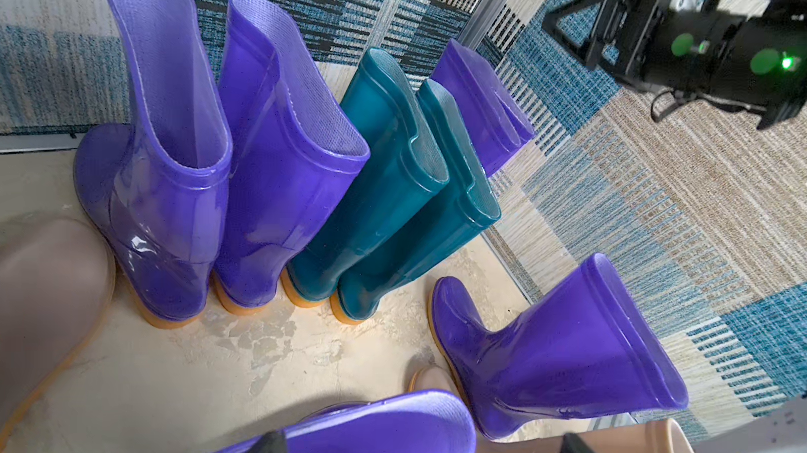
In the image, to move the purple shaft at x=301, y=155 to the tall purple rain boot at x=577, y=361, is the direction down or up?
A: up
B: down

B

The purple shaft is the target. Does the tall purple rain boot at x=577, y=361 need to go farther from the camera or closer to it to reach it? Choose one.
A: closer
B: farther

A

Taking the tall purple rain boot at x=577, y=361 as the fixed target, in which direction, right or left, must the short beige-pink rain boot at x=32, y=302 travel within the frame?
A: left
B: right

B

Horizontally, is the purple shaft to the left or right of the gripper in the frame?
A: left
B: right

A

